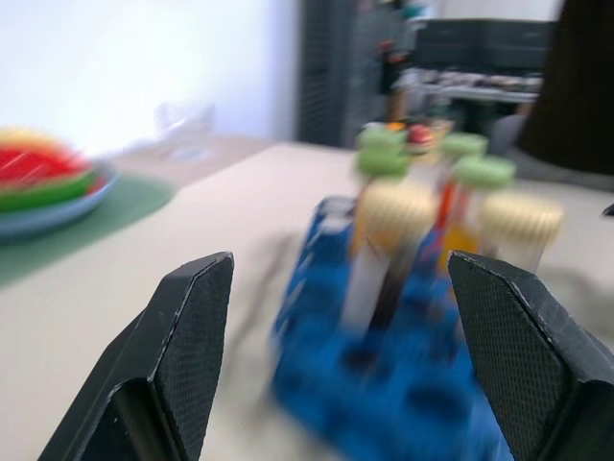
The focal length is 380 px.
(1) Is the distance from the camera to pixel (343,383) smaller than the distance from the camera to pixel (479,190)?
Solution: yes
(2) Is the distance from the camera to pixel (117,339) smaller than the distance from the camera to pixel (248,390)?
Solution: yes
(3) Is the distance from the camera to pixel (198,280) smaller than the distance from the camera to pixel (269,269)?
Solution: yes
(4) Tell me the distance between the camera and pixel (299,277). Answer in cm. Digits only.
Solution: 24.3
